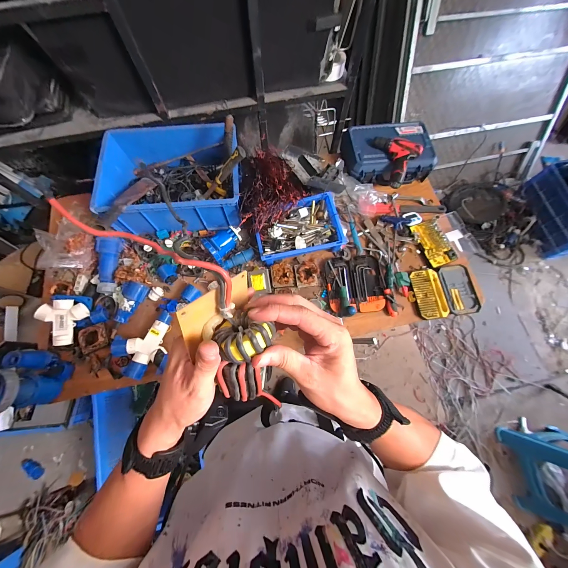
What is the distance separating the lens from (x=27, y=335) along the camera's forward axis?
3.578 ft

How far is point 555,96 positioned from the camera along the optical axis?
5.623 feet

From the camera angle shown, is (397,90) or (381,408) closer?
(381,408)

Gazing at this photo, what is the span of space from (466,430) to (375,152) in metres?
1.686

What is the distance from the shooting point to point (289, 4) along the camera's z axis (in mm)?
721

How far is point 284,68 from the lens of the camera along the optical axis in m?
0.878

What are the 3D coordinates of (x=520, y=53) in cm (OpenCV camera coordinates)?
(148.7, -145.3, 150.6)

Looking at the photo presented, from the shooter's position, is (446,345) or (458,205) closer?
(446,345)

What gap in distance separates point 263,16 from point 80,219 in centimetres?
95.0

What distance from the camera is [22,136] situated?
85.3 centimetres

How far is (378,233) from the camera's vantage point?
37.74 inches

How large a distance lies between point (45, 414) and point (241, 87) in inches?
60.78

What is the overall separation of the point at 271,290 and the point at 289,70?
0.823 metres

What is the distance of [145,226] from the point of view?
2.878 feet

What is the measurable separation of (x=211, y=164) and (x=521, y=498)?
247.6 cm

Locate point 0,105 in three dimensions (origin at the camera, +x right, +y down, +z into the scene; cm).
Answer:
(-87.2, -55.0, 73.6)

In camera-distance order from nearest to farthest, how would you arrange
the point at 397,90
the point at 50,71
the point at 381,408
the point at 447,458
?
the point at 381,408
the point at 447,458
the point at 50,71
the point at 397,90

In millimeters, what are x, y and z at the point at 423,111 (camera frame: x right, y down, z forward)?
(909, -1119, 1555)

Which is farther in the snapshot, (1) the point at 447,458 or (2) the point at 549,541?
(2) the point at 549,541

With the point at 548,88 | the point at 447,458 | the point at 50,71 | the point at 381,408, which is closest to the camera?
the point at 381,408

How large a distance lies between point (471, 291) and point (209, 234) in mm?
1029

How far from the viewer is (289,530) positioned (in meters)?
0.245

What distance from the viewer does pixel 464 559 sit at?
0.694 ft
